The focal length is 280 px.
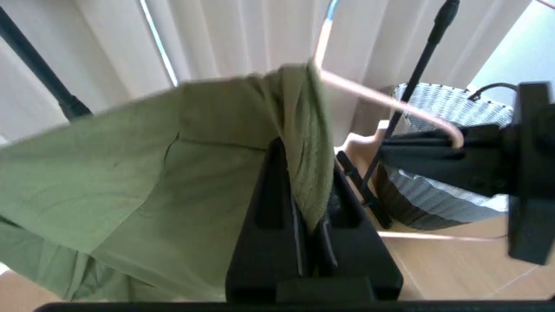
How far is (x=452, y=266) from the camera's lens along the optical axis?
1060mm

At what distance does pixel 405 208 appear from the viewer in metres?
1.049

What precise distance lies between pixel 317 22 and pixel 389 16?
25.3 centimetres

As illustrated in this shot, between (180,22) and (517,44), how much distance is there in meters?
1.384

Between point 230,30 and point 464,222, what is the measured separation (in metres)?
0.968

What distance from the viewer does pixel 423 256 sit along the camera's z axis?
3.548ft

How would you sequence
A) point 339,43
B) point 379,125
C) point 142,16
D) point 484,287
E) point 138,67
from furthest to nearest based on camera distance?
1. point 379,125
2. point 484,287
3. point 339,43
4. point 138,67
5. point 142,16

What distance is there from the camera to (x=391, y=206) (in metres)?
1.113

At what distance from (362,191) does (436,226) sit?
29.8 cm

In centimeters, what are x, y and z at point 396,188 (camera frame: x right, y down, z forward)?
(44.4, 12.5, 103.2)

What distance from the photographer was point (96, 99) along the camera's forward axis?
658 mm

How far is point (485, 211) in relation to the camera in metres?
0.874

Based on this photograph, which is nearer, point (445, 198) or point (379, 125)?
point (445, 198)

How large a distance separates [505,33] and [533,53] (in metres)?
0.138

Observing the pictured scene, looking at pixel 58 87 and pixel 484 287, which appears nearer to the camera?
pixel 58 87

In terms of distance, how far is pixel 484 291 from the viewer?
3.326ft

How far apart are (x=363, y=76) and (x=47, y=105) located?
0.913m

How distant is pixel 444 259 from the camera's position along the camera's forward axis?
107.4cm

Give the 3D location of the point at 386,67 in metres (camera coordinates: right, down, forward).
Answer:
(0.402, -0.311, 1.022)

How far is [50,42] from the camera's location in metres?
0.528

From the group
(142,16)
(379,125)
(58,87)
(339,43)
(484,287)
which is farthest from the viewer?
(379,125)

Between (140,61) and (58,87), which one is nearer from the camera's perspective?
(58,87)

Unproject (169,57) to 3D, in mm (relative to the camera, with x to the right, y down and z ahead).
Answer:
(-235, -218, 647)
